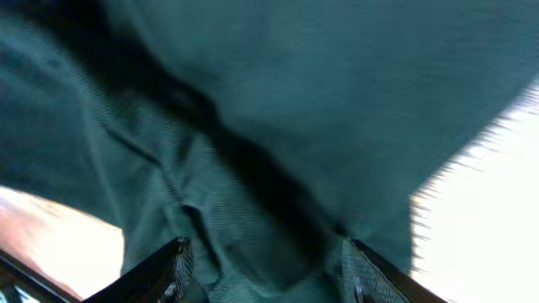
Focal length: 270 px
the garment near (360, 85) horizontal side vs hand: right
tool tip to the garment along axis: 1.6 centimeters
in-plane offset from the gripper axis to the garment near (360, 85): 3.0 centimeters right, 5.4 centimeters up
